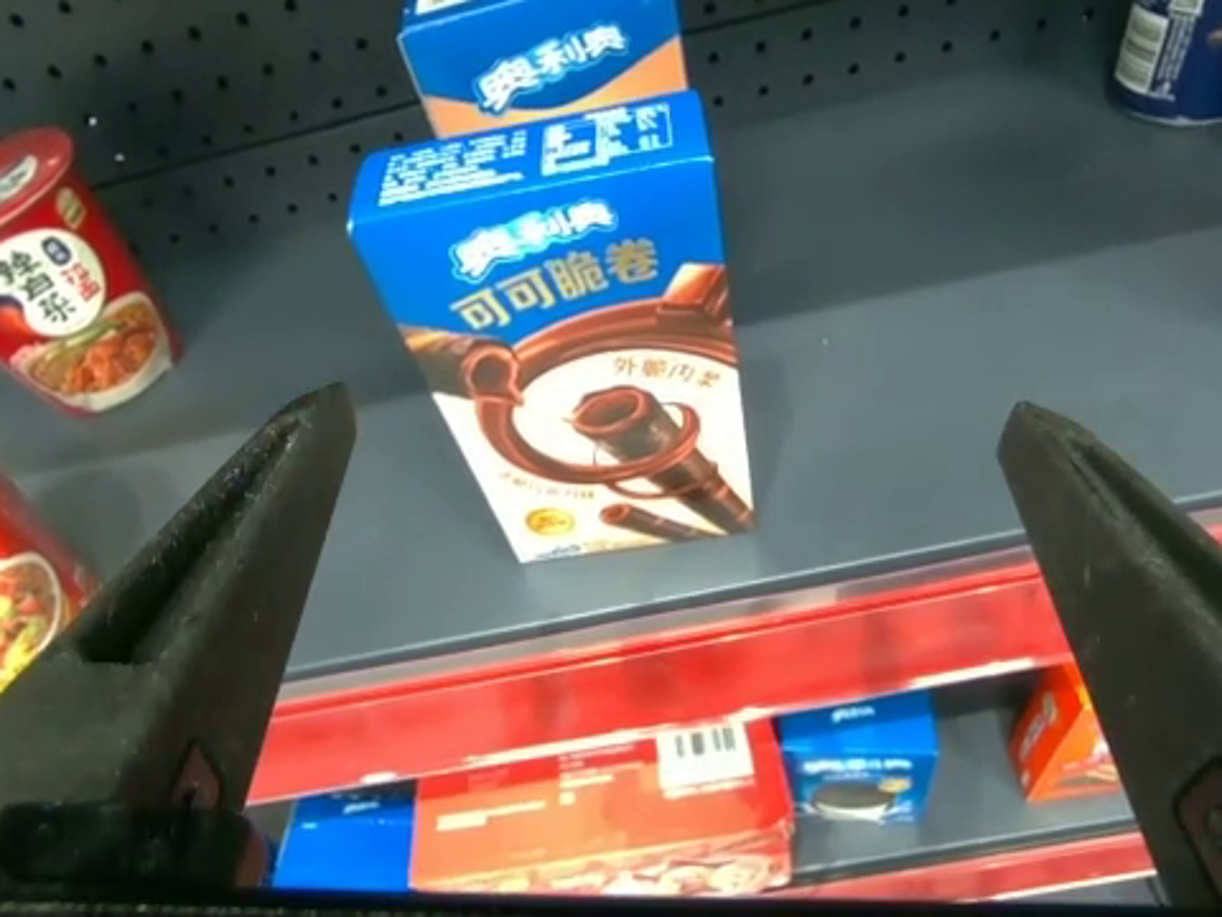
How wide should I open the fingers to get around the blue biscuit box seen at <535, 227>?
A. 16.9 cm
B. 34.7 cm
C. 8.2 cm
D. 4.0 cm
C. 8.2 cm
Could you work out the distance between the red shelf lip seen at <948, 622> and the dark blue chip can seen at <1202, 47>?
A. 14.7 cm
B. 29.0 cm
B. 29.0 cm
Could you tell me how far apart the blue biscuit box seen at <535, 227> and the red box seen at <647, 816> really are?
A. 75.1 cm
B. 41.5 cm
B. 41.5 cm
